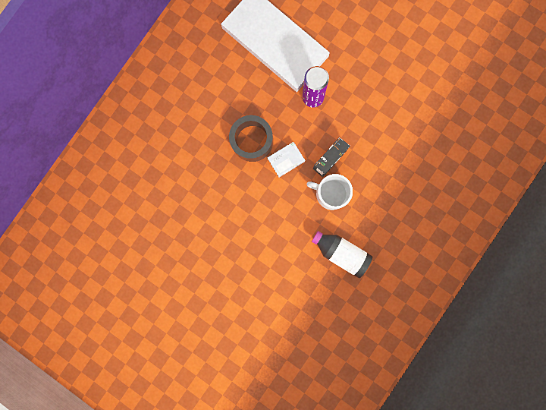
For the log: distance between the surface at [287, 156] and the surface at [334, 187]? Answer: about 137 millimeters
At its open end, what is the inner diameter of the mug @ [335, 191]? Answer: about 68 millimeters
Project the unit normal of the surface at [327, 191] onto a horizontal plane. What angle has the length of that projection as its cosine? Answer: about 90°
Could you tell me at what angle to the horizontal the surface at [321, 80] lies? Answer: about 1°
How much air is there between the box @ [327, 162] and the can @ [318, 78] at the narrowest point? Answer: about 99 millimeters
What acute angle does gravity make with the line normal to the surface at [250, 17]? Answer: about 0°
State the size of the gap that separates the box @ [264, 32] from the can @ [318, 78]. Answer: about 13 millimeters
